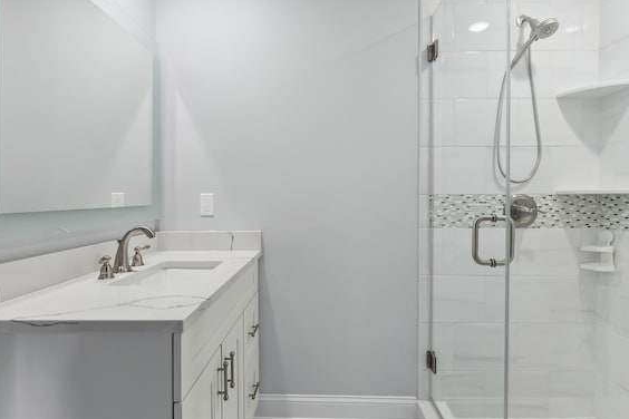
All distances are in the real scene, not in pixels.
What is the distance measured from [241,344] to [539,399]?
4.96ft

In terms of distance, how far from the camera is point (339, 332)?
2.18m

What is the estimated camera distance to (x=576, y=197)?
199 centimetres

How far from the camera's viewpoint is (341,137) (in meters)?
2.15

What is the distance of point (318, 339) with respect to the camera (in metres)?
2.18

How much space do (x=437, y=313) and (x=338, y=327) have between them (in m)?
0.52

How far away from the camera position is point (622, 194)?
1861 mm

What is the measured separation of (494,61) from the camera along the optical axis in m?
1.42

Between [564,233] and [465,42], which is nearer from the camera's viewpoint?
[465,42]

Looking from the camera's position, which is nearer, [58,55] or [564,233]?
[58,55]

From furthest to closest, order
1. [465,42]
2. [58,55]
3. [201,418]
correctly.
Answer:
[465,42]
[58,55]
[201,418]

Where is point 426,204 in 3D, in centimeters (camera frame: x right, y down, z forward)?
(59, -3, 211)

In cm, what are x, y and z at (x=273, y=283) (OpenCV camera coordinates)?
(-22, 40, 218)

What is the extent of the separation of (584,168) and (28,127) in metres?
2.33

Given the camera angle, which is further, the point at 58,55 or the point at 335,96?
the point at 335,96

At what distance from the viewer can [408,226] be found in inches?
84.7

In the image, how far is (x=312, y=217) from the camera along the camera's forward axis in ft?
7.12

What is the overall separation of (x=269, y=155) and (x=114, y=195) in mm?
784

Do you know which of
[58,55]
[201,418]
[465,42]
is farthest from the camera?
[465,42]

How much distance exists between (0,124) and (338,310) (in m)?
1.65

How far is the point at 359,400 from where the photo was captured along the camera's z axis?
2.18 metres

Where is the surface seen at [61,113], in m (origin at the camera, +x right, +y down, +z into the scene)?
(-0.87, -0.33, 1.39)

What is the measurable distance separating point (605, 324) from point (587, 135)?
936 millimetres
